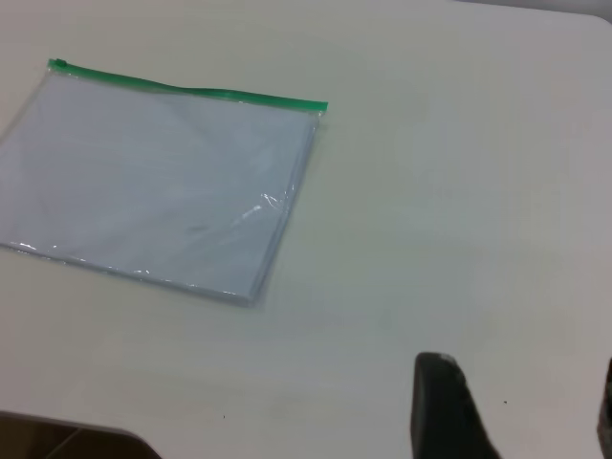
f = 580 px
(1) How far off is the spot at 438,194 from whoever took this picture? Roughly is fine. Write numbers in words.
Solution: fifty-six centimetres
(2) How far off is the spot at 18,279 from whoever took this picture? Roughly is fine. Write numbers in words.
Solution: fifty-two centimetres
(3) Pick the farther one: the spot at 385,234 or the spot at 366,35.
Solution: the spot at 366,35
(4) Give me the range from the camera to the spot at 470,379. Roughly is fine. Write numbers in words.
Solution: forty-seven centimetres
(5) What's the depth of the spot at 373,164 in this frame? Roughly is fine. Write numbers in words.
Solution: fifty-eight centimetres
(6) What's the range from the camera to the spot at 507,442? Roughly is fine. Write numbers in words.
Solution: forty-five centimetres
